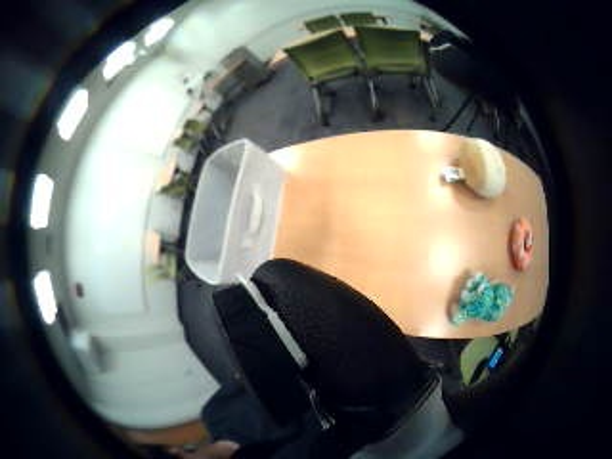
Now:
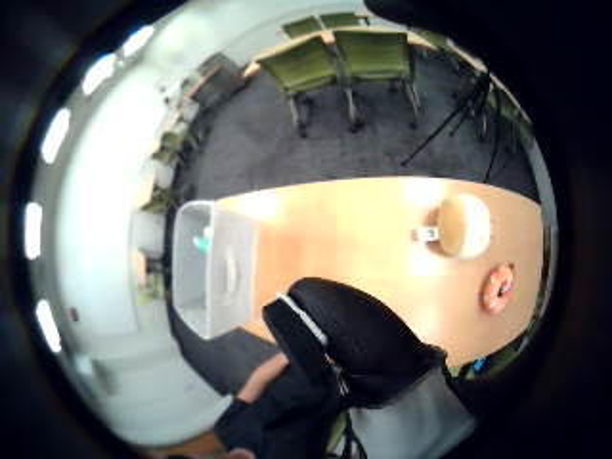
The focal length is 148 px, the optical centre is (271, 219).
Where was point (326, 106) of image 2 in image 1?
[348, 98]
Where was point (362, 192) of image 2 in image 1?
[388, 140]
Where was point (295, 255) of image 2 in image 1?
[324, 199]
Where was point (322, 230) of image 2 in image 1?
[352, 173]
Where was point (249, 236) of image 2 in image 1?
[277, 182]
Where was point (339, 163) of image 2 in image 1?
hidden
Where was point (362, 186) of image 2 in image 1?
[387, 136]
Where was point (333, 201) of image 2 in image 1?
[362, 148]
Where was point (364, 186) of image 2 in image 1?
[389, 136]
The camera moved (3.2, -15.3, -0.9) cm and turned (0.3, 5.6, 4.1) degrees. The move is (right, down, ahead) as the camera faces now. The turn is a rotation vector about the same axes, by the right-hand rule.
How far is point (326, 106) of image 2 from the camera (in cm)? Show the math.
Match in image 1: (348, 98)
Lens distortion: too large to triangulate
Depth ≈ 125.7 cm
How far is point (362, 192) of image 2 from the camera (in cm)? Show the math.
Match in image 1: (388, 140)
Lens distortion: too large to triangulate
Depth ≈ 32.3 cm
